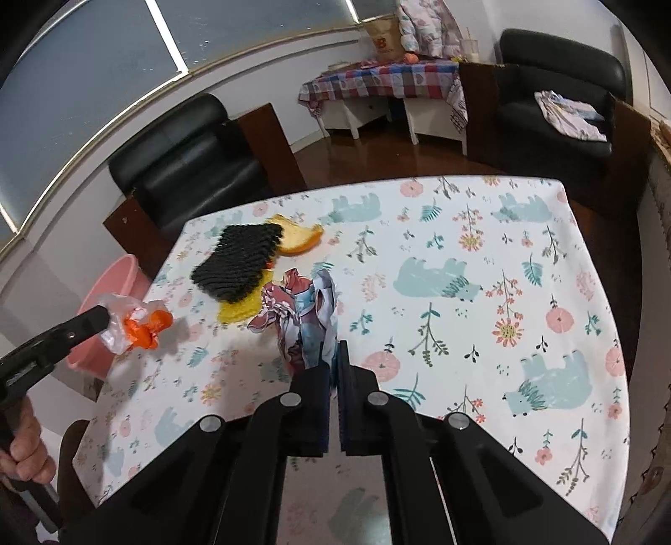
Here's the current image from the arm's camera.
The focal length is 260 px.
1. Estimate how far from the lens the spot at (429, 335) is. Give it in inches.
6.2 in
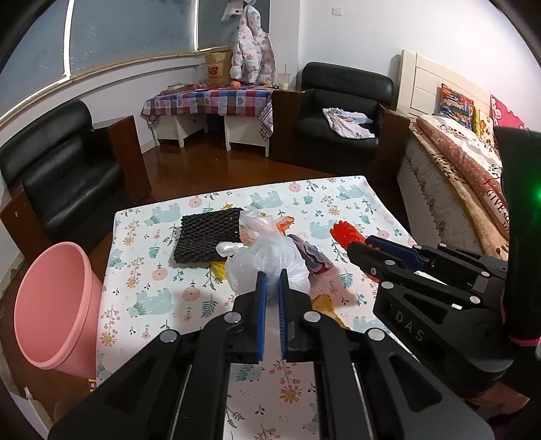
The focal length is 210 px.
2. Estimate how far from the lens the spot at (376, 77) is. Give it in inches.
50.0 in
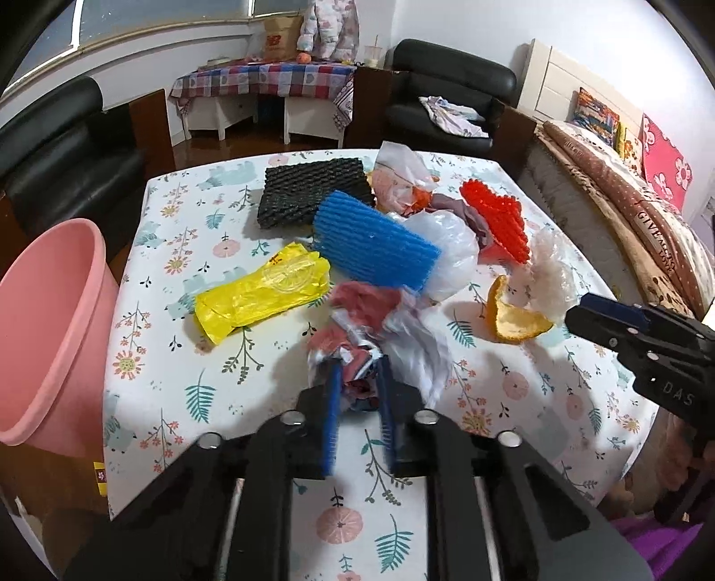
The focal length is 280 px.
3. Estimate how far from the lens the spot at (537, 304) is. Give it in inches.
7.2 in
